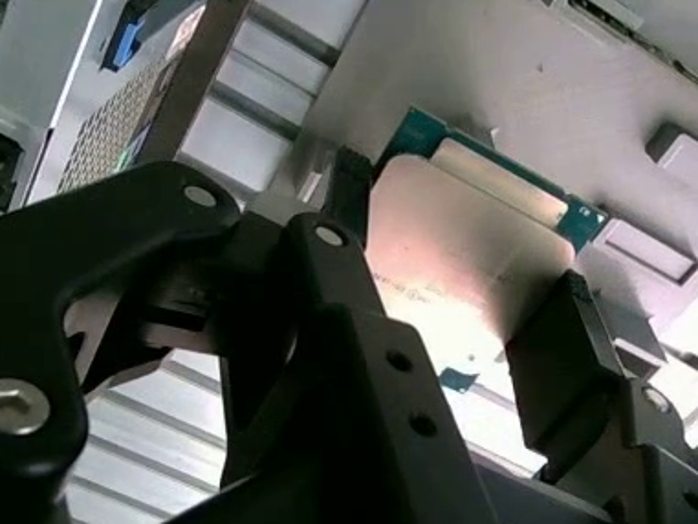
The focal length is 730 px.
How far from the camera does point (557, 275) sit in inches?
5.80

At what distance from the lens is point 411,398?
3.24 inches

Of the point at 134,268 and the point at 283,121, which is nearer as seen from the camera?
the point at 134,268

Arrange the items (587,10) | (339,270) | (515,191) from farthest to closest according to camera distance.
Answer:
1. (587,10)
2. (515,191)
3. (339,270)

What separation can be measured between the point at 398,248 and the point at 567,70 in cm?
20.7

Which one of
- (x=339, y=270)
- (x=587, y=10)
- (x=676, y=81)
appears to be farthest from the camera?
(x=676, y=81)

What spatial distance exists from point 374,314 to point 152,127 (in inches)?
10.23

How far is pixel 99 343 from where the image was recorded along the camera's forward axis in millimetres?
99

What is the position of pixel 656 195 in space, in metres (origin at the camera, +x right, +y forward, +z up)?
(0.147, 0.340, 0.032)

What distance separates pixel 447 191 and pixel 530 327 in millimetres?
35

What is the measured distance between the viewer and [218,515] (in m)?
0.068

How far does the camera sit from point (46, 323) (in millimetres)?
77

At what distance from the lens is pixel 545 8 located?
30.4cm

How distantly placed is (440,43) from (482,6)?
0.074 ft

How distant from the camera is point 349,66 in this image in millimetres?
322

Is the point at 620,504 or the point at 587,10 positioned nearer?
the point at 620,504

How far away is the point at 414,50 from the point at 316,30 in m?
0.044

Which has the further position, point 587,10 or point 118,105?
point 587,10

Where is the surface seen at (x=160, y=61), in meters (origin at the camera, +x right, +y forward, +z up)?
(-0.067, 0.266, 0.072)

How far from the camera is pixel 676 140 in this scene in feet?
1.031

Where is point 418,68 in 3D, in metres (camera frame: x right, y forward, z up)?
(0.031, 0.320, 0.084)

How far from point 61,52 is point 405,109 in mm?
192

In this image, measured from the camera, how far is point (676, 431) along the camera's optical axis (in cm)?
11.0
